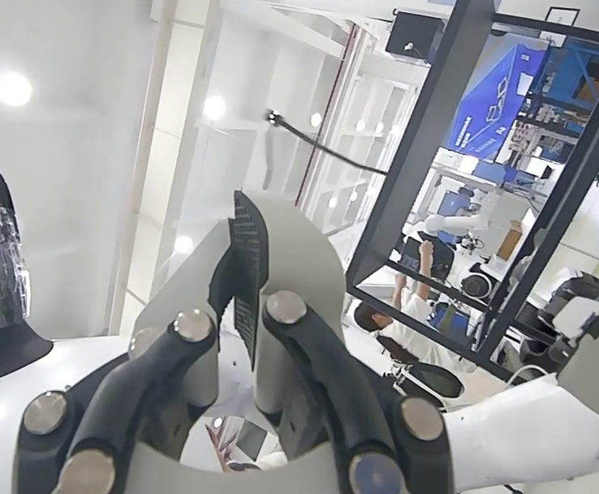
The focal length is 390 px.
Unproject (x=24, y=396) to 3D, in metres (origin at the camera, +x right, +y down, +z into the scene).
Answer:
(-0.233, 0.131, 0.312)

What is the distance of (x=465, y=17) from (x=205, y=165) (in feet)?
11.600

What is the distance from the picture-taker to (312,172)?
17.792ft

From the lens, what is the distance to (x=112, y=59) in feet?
9.995

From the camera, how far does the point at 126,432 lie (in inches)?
2.52

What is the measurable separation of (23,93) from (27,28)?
1.601 feet

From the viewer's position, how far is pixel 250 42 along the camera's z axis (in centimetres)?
382.5

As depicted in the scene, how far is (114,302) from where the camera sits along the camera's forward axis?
3864mm

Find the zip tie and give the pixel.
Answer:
(324, 148)

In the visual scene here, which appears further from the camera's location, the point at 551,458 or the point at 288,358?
the point at 551,458

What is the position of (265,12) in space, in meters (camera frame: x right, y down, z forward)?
(-0.346, -2.320, 3.680)

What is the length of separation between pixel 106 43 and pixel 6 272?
3.330m

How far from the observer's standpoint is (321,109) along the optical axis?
5179 mm

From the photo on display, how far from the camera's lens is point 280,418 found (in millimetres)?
96

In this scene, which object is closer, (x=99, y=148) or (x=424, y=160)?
(x=424, y=160)

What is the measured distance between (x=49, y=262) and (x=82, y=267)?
359 millimetres

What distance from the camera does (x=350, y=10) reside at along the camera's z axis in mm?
3174

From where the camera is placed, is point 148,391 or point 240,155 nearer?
point 148,391
